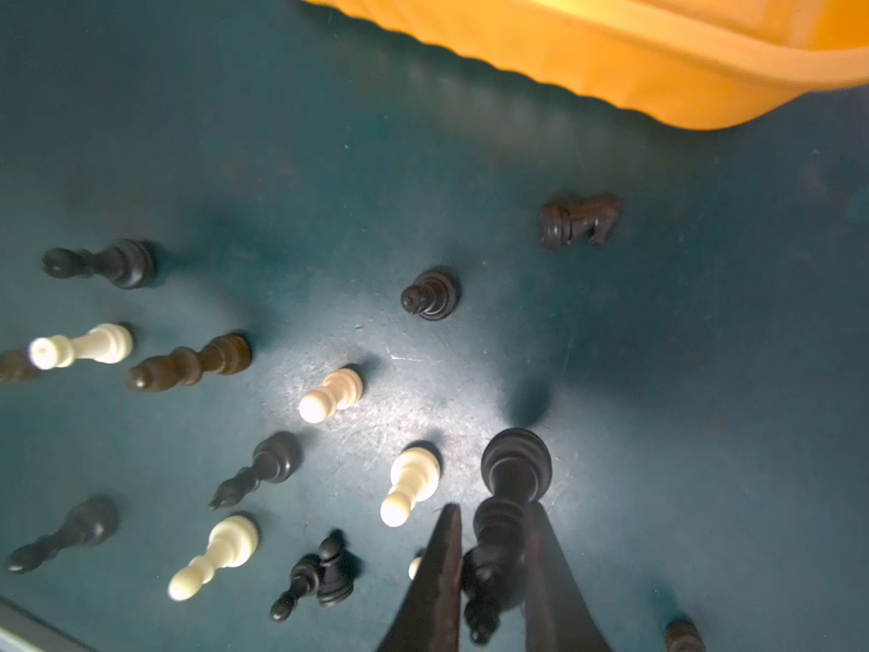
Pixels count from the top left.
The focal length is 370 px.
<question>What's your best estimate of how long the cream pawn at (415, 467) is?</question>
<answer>3.1 cm.</answer>
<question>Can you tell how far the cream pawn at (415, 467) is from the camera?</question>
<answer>15.8 cm.</answer>
